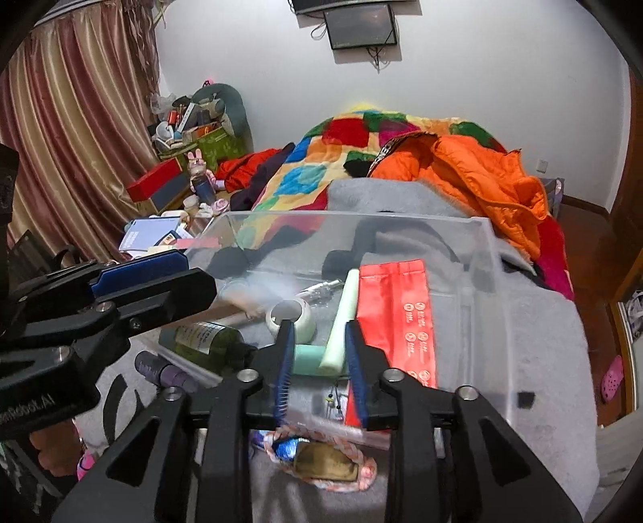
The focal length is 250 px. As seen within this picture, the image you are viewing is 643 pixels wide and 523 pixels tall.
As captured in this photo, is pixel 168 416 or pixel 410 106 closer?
pixel 168 416

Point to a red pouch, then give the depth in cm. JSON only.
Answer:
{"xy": [396, 317], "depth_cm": 16.0}

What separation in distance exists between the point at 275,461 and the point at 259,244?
208 mm

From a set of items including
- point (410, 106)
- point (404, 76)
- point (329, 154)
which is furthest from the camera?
point (410, 106)

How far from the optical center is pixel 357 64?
1.14m

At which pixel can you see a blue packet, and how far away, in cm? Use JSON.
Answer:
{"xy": [288, 448], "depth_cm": 12.7}

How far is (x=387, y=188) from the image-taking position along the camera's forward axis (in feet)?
1.17

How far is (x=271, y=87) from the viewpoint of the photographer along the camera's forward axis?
139.1 cm

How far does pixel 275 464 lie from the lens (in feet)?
0.39

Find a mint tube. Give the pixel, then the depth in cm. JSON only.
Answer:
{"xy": [307, 357], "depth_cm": 16.8}

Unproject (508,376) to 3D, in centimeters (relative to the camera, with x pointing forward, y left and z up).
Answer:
(7.7, -8.5, -4.8)

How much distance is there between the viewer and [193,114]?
1416mm

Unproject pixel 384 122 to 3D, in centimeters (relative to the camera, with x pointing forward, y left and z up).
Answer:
(69.3, -22.3, 47.1)

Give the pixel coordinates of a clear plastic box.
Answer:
(482,241)

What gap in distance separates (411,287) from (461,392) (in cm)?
11.4

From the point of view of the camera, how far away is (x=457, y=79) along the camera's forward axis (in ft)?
3.25

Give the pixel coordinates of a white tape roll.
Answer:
[291,316]

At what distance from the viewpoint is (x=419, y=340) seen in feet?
0.47

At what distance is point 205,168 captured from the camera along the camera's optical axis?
1.07 meters

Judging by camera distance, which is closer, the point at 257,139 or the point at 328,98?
the point at 328,98

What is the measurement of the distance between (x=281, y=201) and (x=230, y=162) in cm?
79.6

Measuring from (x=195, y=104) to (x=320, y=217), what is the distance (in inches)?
74.57

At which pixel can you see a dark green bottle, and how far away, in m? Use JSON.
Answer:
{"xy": [209, 338], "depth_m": 0.161}
